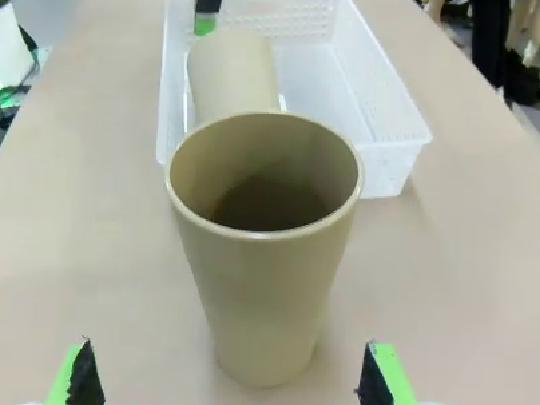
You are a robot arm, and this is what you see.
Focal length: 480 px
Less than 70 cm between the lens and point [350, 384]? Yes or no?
yes
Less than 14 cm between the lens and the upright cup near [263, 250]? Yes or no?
no
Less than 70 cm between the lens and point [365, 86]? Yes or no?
yes
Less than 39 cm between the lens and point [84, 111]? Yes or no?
no
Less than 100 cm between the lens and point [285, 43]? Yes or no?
yes
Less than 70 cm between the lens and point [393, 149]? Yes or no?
yes
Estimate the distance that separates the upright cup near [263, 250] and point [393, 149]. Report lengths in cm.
Approximately 21.1 cm.
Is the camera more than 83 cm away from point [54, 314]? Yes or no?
no
